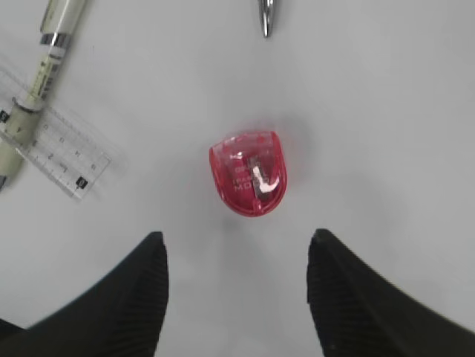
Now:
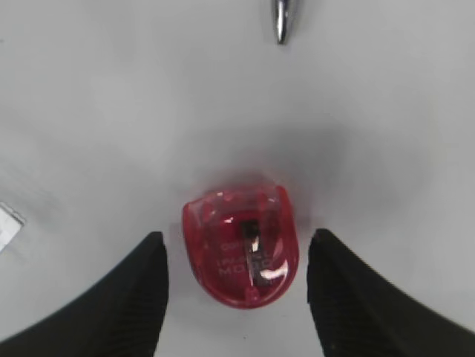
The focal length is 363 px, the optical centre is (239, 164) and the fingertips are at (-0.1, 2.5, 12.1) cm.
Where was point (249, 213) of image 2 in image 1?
[252, 149]
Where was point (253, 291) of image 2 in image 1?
[258, 202]
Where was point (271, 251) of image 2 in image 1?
[268, 172]
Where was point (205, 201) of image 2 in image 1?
[223, 143]
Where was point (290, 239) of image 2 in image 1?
[280, 164]
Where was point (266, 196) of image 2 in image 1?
[263, 138]
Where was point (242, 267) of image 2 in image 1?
[249, 184]
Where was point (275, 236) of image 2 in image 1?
[270, 163]
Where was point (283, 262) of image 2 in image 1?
[276, 179]
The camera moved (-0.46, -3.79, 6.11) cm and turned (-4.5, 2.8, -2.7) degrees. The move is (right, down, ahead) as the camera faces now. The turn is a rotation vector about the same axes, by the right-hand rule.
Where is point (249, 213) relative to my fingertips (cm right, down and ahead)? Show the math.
Match in image 1: (252, 149)
Lens distortion: small
Corrected for the turn = (252, 149) rotated by (4.5, -2.8, 2.7) degrees = (236, 121)
Shift in y = 121 - 213 = -92 px
Pixels from centre = 121 - 164 = -43 px
Depth = (focal length * move down - pixels from centre * move ahead) / shift = (363 * (-3.79) - (-43) * 6.11) / (-92) = (-1375.77 - (-262.73)) / (-92) = -1113.04 / (-92) = 12.1 cm
Right of the camera = (x - centre x) * depth / focal length = (249 - 239) * 12.1 / 363 = 0.3 cm
Down from the camera = (y - centre y) * depth / focal length = (213 - 164) * 12.1 / 363 = 1.6 cm
From the fingertips = (right, down, depth) - fingertips = (0.3, 1.6, 12.1) - (-0.1, 2.5, 12.1) = (0.4, -0.9, 0.0) cm
Between the fingers? yes
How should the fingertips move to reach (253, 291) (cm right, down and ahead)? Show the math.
Match in image 1: (258, 202)
Lens distortion: small
Corrected for the turn = (258, 202) rotated by (4.5, -2.8, 2.7) degrees = (239, 174)
Shift in y = 174 - 291 = -117 px
Pixels from centre = 174 - 164 = 10 px
Depth = (focal length * move down - pixels from centre * move ahead) / shift = (363 * (-3.79) - 10 * 6.11) / (-117) = (-1375.77 - 61.1) / (-117) = -1436.87 / (-117) = 12.3 cm
Right of the camera = (x - centre x) * depth / focal length = (253 - 239) * 12.3 / 363 = 0.5 cm
Down from the camera = (y - centre y) * depth / focal length = (291 - 164) * 12.3 / 363 = 4.3 cm
From the fingertips = (right, down, depth) - fingertips = (0.5, 4.3, 12.3) - (-0.1, 2.5, 12.1) = (0.6, 1.8, 0.2) cm
Between the fingers? maybe
